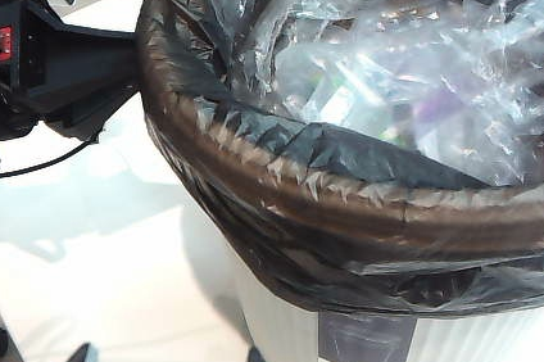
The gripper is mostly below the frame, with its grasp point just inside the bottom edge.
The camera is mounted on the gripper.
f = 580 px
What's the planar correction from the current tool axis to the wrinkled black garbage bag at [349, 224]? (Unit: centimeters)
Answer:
right: 4.8, then down: 4.1
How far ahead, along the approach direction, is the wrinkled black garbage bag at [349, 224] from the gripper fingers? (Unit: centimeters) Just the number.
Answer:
8.3
